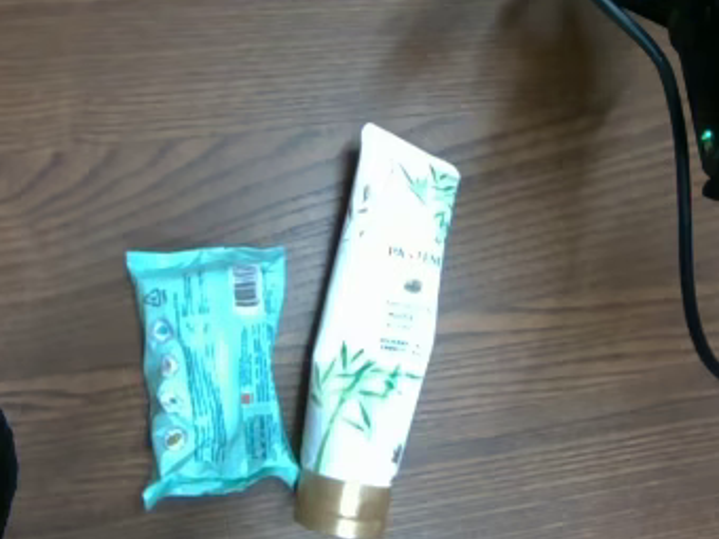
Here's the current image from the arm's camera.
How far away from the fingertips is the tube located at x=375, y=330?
10.6 inches.

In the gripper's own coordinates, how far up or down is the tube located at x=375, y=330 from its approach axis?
Down: 5.8 inches.

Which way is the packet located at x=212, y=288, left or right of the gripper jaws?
Left.

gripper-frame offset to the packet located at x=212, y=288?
Left: 3.2 inches, down: 5.2 inches, forward: 9.4 inches.

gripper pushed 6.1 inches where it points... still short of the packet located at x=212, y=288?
Yes.

